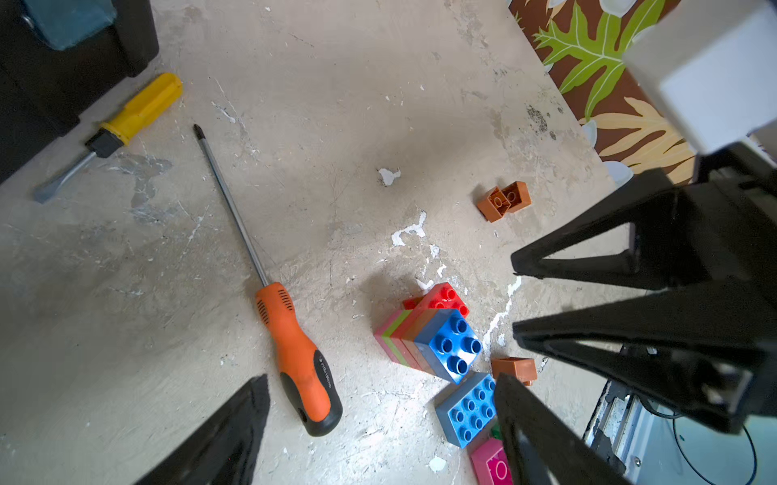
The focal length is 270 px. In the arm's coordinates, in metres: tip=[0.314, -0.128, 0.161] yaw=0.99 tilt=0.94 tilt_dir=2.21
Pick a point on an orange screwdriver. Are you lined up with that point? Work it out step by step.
Orange screwdriver: pixel (306, 376)
Going straight down, the gripper lands at: (316, 374)
Error right in the image ≈ -0.007 m
Error up in the image ≈ -0.001 m
Image right, in the arm's axes = (cos(yaw), sin(yaw)) = (cos(0.99), sin(0.99)) = (0.549, 0.836)
Image up, in the arm's axes = (-sin(yaw), cos(yaw)) = (-0.836, 0.549)
Move = error right * image right + error up * image up = -0.007 * (0.549, 0.836) + (-0.001) * (-0.836, 0.549) = (-0.003, -0.006) m
Goal = tip + move = (0.314, -0.128) + (-0.003, -0.006) = (0.311, -0.134) m
Distance to move = sqrt((-0.003)^2 + (-0.006)^2) = 0.007 m
Lined up (within 0.02 m)? 0.007 < 0.02, so yes
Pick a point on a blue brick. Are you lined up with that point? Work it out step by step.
Blue brick: pixel (449, 344)
Going straight down, the gripper lands at: (316, 374)
Error right in the image ≈ 0.069 m
Error up in the image ≈ 0.018 m
Image right, in the arm's axes = (cos(yaw), sin(yaw)) = (cos(0.99), sin(0.99)) = (0.549, 0.836)
Image up, in the arm's axes = (-sin(yaw), cos(yaw)) = (-0.836, 0.549)
Move = error right * image right + error up * image up = 0.069 * (0.549, 0.836) + 0.018 * (-0.836, 0.549) = (0.023, 0.068) m
Goal = tip + move = (0.314, -0.128) + (0.023, 0.068) = (0.337, -0.060) m
Distance to move = sqrt(0.023^2 + 0.068^2) = 0.072 m
Lined up (within 0.02 m)? 0.072 >= 0.02, so no
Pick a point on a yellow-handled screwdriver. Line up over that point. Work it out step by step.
Yellow-handled screwdriver: pixel (144, 108)
Going straight down, the gripper lands at: (316, 374)
Error right in the image ≈ -0.148 m
Error up in the image ≈ 0.179 m
Image right, in the arm's axes = (cos(yaw), sin(yaw)) = (cos(0.99), sin(0.99)) = (0.549, 0.836)
Image up, in the arm's axes = (-sin(yaw), cos(yaw)) = (-0.836, 0.549)
Move = error right * image right + error up * image up = -0.148 * (0.549, 0.836) + 0.179 * (-0.836, 0.549) = (-0.231, -0.025) m
Goal = tip + move = (0.314, -0.128) + (-0.231, -0.025) = (0.083, -0.153) m
Distance to move = sqrt((-0.231)^2 + (-0.025)^2) = 0.232 m
Lined up before the move (within 0.02 m)? 0.232 >= 0.02, so no
